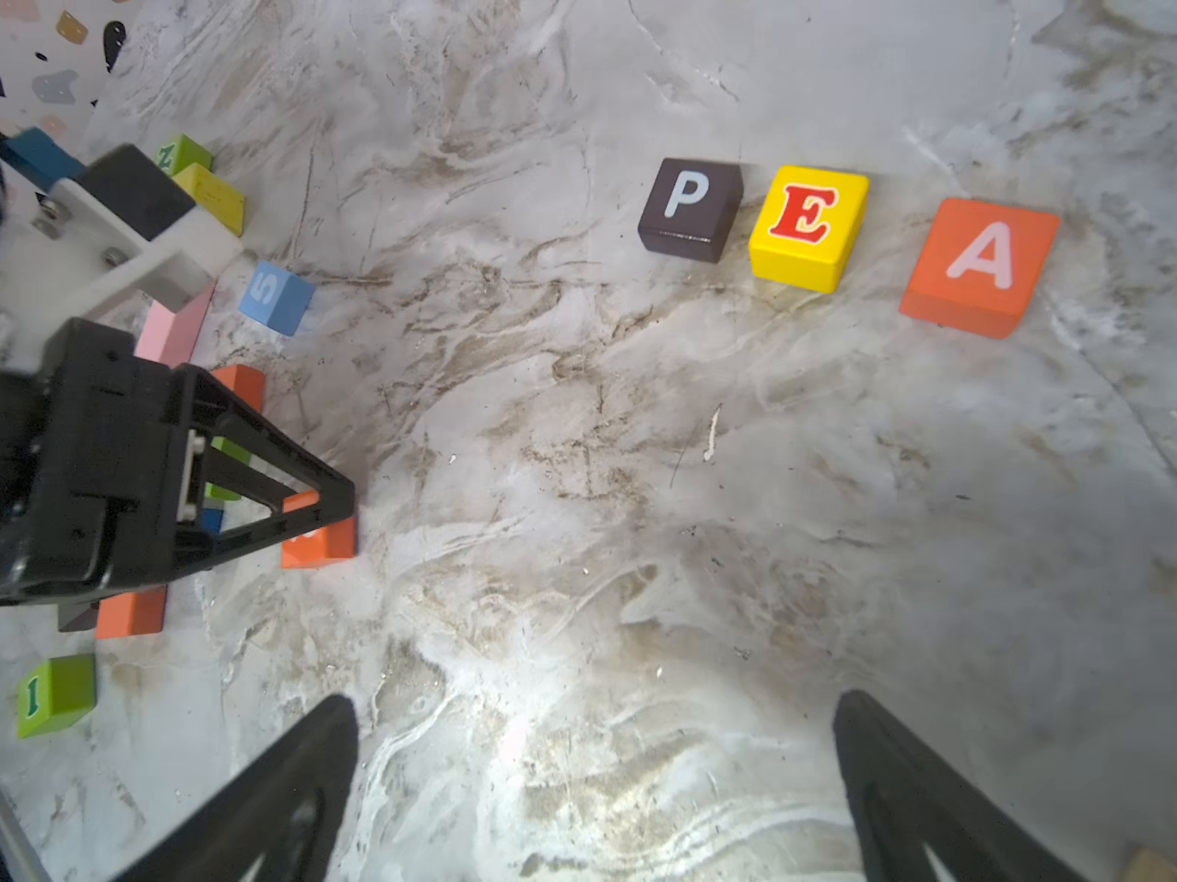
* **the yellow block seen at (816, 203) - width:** 0.030m
